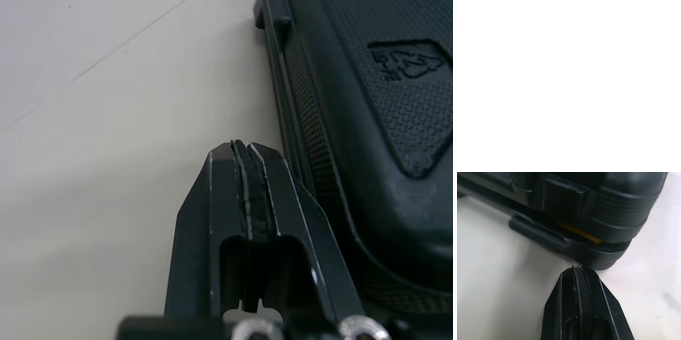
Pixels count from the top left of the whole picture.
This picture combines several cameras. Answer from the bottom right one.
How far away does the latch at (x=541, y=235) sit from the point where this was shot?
85mm
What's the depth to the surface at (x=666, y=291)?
90mm
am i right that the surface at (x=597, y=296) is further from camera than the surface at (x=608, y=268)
No
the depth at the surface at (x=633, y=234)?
63mm
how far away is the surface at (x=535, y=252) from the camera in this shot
96mm
